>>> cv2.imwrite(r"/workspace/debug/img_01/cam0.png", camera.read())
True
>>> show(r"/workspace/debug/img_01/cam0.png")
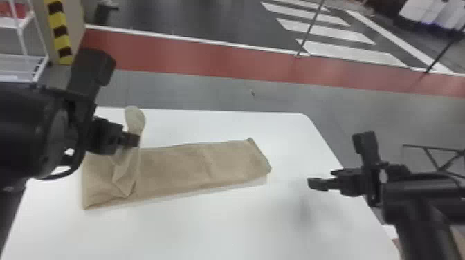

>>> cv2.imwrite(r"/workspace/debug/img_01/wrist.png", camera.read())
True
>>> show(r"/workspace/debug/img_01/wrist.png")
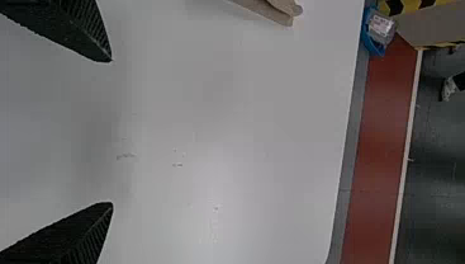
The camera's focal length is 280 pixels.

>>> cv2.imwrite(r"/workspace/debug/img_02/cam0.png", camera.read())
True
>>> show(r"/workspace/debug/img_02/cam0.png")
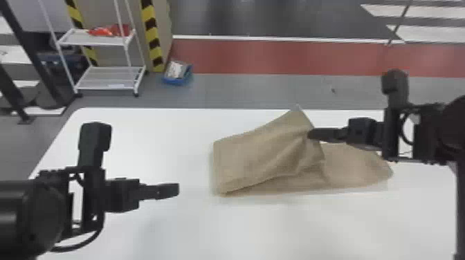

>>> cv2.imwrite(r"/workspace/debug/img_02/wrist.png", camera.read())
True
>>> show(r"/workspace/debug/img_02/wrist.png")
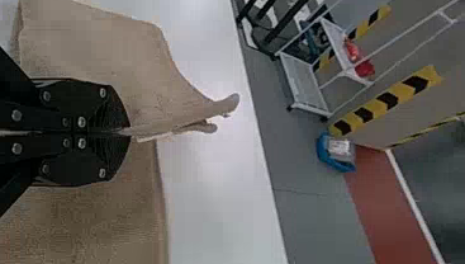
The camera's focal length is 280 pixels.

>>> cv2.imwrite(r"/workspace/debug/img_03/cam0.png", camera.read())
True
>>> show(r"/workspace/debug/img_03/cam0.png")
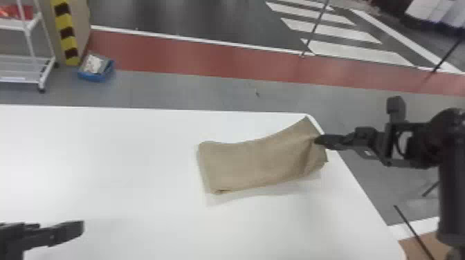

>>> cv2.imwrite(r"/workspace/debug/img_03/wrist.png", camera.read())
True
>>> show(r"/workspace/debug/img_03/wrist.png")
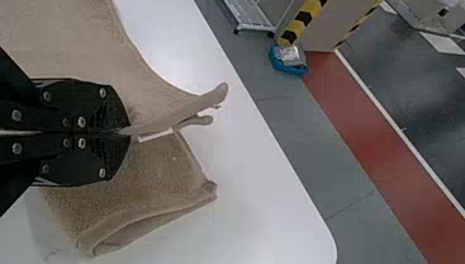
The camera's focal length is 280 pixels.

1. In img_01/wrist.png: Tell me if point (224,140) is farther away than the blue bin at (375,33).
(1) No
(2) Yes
1
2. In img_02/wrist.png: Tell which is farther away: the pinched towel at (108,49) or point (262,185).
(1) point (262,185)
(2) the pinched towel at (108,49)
1
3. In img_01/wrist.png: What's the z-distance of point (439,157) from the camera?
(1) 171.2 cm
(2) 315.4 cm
2
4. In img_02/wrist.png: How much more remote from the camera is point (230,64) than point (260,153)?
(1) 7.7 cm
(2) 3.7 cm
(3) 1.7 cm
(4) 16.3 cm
1
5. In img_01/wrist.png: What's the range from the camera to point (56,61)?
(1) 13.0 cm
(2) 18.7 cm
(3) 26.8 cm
2
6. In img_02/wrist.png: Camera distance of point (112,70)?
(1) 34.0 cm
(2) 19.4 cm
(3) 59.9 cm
1
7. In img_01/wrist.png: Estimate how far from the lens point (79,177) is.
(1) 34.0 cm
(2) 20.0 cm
2
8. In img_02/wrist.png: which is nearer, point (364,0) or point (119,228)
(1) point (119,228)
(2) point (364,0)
1
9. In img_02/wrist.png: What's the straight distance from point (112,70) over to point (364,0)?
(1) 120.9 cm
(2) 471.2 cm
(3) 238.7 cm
3
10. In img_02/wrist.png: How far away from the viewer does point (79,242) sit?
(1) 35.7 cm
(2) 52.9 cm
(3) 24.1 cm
3
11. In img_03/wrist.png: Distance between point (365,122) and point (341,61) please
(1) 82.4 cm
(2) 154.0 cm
1
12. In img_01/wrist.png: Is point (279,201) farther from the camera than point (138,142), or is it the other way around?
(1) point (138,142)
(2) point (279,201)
2
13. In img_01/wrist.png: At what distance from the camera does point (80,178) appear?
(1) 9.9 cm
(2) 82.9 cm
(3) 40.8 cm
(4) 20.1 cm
4
